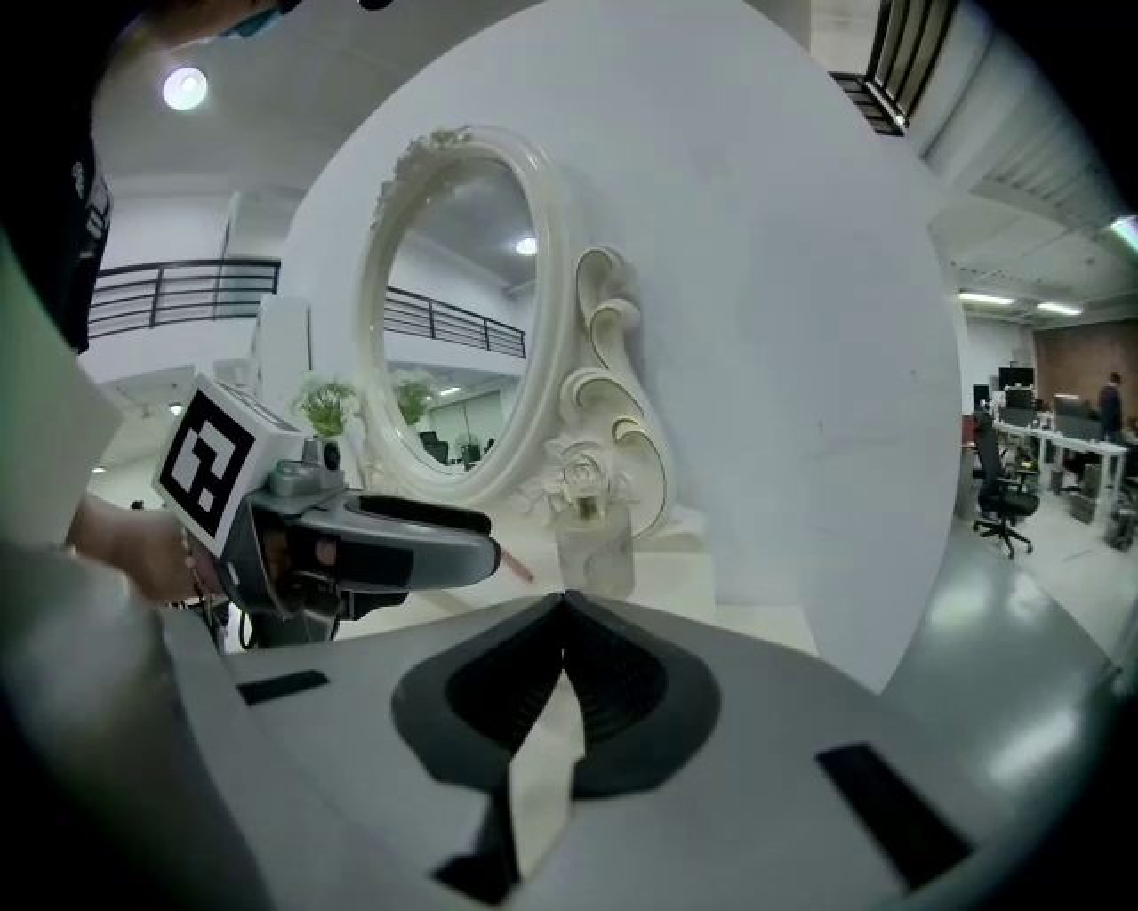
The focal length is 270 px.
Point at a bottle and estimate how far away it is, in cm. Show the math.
Position in the image: (594, 527)
Edges: (556, 530), (630, 524)
Size in the image = sqrt((630 - 556)^2 + (530 - 524)^2) = 74 px
Actual size: about 6.1 cm
Distance from the camera = focal length * actual size / size in the image = 270 * 6.1 / 74 = 22.3 cm
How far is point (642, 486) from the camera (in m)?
0.269
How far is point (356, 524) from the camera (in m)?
0.102
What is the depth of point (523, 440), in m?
0.312
